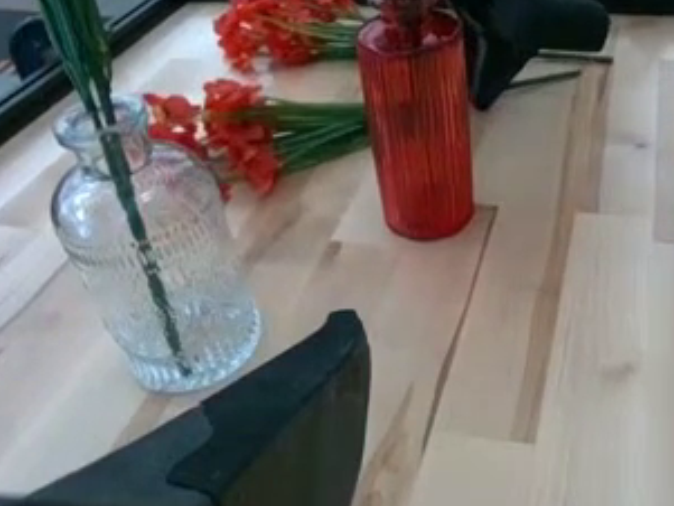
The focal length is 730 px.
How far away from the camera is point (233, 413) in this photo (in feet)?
0.255

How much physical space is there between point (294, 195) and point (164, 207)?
0.150 m

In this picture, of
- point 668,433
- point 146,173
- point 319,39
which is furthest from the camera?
point 319,39

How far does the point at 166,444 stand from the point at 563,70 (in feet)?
1.667

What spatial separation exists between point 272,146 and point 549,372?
0.238 meters

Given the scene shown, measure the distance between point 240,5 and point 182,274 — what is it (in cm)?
32.5

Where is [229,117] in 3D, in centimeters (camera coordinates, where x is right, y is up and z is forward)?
(-6.4, 8.4, 46.4)

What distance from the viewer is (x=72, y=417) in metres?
0.349

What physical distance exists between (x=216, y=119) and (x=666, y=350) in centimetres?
29.9

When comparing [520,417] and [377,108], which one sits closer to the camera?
[520,417]

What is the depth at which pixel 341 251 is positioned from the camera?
0.403m

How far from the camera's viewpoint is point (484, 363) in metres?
0.325

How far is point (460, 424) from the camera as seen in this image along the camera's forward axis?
0.997ft

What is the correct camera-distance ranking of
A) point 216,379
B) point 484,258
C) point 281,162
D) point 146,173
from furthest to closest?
1. point 281,162
2. point 484,258
3. point 216,379
4. point 146,173

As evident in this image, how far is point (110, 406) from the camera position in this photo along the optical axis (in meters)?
0.349

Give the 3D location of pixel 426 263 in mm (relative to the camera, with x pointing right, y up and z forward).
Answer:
(48, -5, 384)

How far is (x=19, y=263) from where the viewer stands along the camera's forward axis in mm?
446

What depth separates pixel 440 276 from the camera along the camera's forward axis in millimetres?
375

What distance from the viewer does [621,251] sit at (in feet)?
1.189

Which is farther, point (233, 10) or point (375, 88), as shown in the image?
point (233, 10)

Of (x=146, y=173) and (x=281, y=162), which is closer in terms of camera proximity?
(x=146, y=173)

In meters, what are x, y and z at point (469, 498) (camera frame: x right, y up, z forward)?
(0.051, -0.094, 0.277)

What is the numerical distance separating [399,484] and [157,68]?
0.444m
